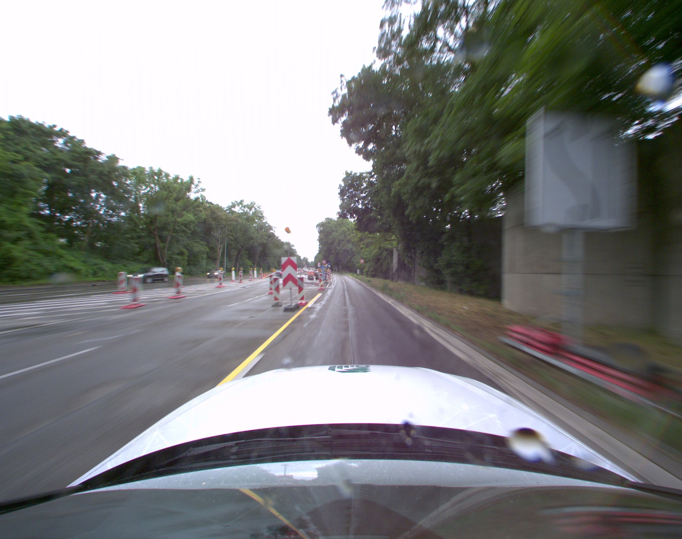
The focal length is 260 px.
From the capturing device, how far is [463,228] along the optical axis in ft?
42.0

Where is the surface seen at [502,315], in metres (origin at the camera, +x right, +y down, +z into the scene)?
(4.36, 1.30, 7.11)

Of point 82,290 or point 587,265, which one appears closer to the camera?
point 587,265

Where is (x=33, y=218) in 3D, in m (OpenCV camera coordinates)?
(-26.84, -4.16, 21.92)

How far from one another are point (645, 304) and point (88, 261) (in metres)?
38.6

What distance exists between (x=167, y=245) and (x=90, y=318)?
3028 centimetres

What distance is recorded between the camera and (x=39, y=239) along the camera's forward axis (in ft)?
70.0

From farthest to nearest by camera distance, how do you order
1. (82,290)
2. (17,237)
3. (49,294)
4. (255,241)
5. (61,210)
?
(255,241), (61,210), (17,237), (82,290), (49,294)

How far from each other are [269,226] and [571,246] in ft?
198

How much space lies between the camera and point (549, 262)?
22.9 feet

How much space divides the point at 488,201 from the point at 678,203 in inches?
129

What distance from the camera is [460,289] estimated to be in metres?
14.4

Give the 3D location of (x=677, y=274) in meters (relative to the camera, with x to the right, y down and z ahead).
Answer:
(6.13, 0.12, 4.71)

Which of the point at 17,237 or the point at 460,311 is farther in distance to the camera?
the point at 17,237

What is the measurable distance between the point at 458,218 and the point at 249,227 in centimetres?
4924

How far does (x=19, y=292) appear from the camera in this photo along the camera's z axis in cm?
1643

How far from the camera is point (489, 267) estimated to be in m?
12.7

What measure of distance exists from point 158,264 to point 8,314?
31.1 meters

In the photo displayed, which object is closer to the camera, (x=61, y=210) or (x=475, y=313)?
(x=475, y=313)

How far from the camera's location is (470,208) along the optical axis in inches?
305

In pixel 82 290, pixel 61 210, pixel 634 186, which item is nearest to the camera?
pixel 634 186

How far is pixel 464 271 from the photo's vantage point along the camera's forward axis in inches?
508

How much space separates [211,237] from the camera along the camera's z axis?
50.0m
